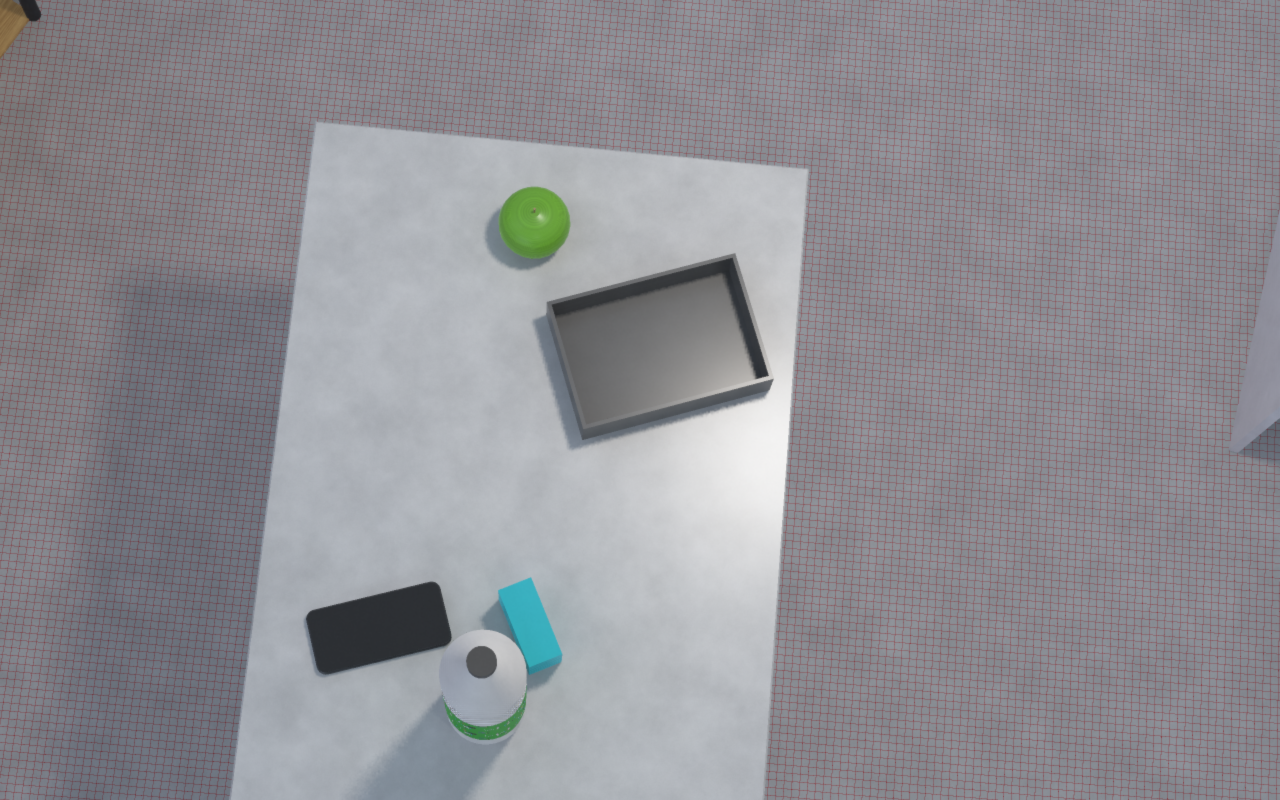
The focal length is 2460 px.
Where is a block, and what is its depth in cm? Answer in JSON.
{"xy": [530, 625], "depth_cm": 266.1}
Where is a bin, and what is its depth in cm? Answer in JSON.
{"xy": [659, 346], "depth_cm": 280.4}
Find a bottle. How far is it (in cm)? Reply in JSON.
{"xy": [484, 686], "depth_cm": 242.1}
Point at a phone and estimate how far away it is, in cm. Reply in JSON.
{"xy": [378, 628], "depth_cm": 270.1}
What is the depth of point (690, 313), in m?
2.815
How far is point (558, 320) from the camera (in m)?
2.806
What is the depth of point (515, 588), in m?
2.670
